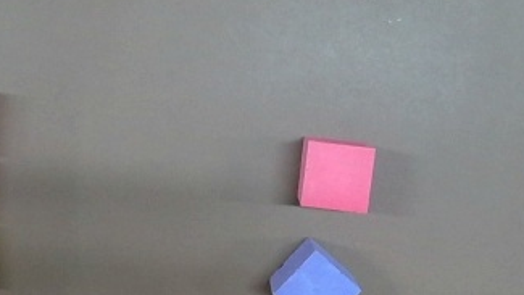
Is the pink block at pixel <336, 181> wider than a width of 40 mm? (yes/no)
yes
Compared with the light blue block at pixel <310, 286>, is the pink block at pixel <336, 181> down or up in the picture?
up
